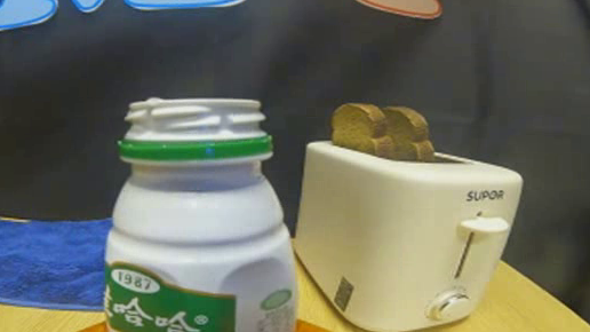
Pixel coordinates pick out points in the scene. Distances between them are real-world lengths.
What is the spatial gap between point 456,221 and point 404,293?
2.58 inches

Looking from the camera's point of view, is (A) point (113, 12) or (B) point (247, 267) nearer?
(B) point (247, 267)

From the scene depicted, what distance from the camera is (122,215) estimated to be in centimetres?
8.1

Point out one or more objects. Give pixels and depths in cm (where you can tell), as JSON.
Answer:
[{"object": "water bottle", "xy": [199, 306]}, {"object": "toaster", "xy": [408, 238], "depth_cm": 21.3}]

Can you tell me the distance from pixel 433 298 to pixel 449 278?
19 millimetres

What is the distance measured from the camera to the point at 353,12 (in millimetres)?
381

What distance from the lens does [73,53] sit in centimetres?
32.2

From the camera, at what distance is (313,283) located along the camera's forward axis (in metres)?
0.304

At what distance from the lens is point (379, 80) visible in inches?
16.03

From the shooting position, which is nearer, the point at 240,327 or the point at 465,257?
the point at 240,327

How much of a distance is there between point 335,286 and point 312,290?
32mm

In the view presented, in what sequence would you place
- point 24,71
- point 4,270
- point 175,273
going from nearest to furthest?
point 175,273 → point 4,270 → point 24,71

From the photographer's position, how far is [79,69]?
1.079 feet

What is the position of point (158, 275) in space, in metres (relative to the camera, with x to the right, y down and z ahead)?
(-0.032, 0.030, 0.075)

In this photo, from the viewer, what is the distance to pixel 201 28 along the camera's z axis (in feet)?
1.147

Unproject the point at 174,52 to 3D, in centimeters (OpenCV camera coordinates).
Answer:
(-12.3, -14.8, 35.0)

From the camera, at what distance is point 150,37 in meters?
0.339

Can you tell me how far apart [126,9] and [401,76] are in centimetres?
33.9
